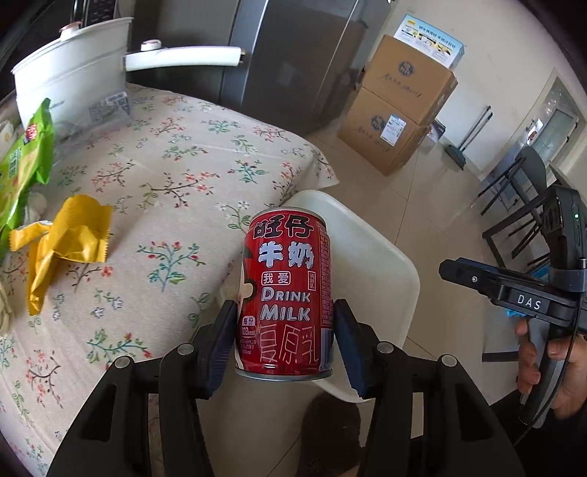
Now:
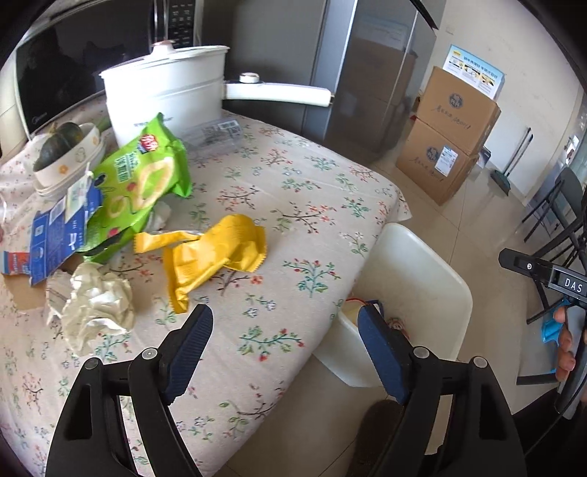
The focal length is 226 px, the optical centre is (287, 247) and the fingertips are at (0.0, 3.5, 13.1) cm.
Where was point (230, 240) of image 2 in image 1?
[61, 227]
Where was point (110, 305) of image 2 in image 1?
out of view
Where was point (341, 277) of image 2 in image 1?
[207, 262]
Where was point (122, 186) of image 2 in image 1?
[10, 183]
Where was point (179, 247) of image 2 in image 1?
[41, 240]
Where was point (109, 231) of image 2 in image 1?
out of view
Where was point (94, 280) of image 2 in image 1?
out of view
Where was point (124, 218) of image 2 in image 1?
[5, 216]
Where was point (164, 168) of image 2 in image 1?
[33, 157]
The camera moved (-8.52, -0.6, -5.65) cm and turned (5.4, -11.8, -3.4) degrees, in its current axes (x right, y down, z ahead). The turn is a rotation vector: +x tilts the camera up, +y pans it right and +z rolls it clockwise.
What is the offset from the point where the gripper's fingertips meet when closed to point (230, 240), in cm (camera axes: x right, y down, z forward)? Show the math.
Same point in image 1: (61, 227)
Lens distortion: too large to triangulate
Estimated depth ≈ 18.0 cm
Right of the camera = (x - centre x) * depth / focal length = (230 - 287) * 18.0 / 226 = -4.5 cm
Down from the camera = (y - centre y) * depth / focal length = (240 - 247) * 18.0 / 226 = -0.6 cm
Offset = (right, down, depth) - fingertips = (-4.5, -0.6, 18.0) - (0.0, 3.5, 13.1) = (-4.5, -4.1, 4.9) cm
Between the fingers? no
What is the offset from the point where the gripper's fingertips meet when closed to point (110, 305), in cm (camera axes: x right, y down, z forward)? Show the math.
Same point in image 1: out of view, so can't triangulate
Estimated depth ≈ 14.2 cm
Right of the camera ≈ -14.9 cm
Down from the camera ≈ 4.9 cm
Offset = (right, down, depth) - fingertips = (-14.9, 4.9, 14.2) - (0.0, 3.5, 13.1) = (-14.9, 1.4, 1.1) cm
Between the fingers? no
